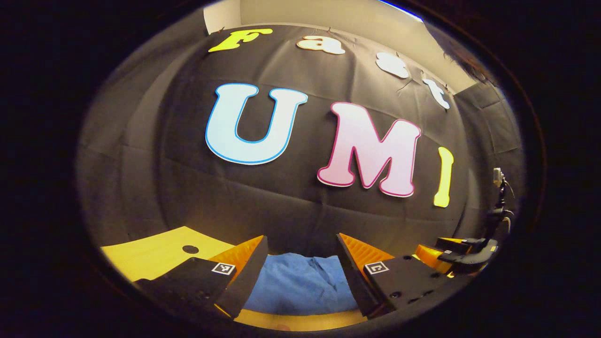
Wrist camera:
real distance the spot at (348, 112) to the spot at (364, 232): 43 cm
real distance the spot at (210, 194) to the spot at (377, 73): 77 cm
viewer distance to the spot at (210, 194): 41 cm
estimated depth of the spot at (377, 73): 40 cm
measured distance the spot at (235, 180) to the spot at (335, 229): 34 cm
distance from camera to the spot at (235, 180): 40 cm
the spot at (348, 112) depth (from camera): 39 cm
